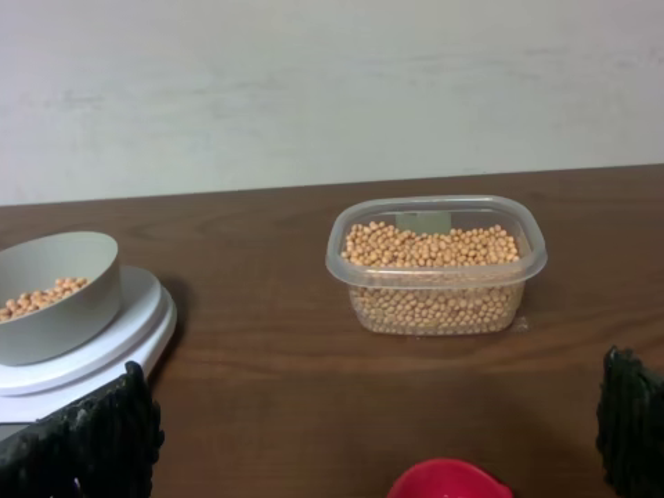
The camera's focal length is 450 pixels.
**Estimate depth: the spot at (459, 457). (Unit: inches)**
It's roughly 10.2 in from the lens.

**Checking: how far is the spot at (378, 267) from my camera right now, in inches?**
Around 12.1 in.

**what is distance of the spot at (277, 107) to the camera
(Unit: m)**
Roughly 0.582 m.

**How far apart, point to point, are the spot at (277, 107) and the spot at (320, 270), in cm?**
Close to 25.0 cm.

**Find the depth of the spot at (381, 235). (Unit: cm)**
Roughly 37.1 cm.

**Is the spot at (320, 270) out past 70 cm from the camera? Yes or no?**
No

